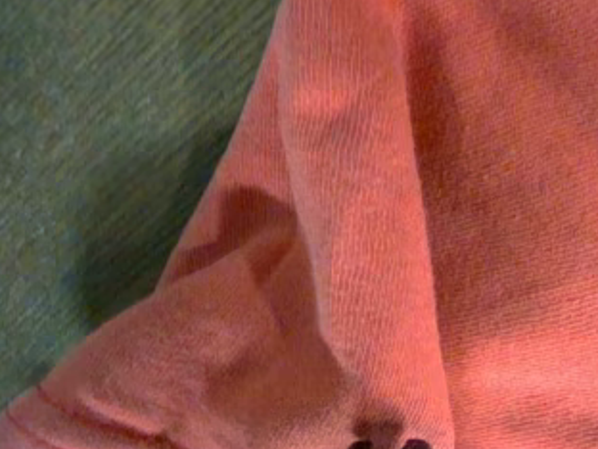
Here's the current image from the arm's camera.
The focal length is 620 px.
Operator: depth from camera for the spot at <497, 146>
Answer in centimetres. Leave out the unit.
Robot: 10
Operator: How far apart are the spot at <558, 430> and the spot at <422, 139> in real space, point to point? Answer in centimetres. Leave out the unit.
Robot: 6
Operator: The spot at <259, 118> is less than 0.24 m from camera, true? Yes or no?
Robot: Yes
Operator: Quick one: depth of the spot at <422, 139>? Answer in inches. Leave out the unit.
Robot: 4
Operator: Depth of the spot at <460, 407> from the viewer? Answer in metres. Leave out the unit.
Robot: 0.11
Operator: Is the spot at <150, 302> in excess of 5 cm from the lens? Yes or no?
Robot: Yes
